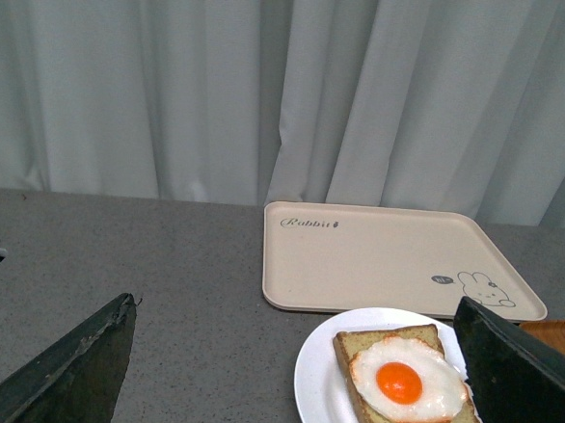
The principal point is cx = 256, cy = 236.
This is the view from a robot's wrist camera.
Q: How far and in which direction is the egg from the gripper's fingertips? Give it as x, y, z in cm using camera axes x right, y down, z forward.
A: (12.8, 11.7, 25.0)
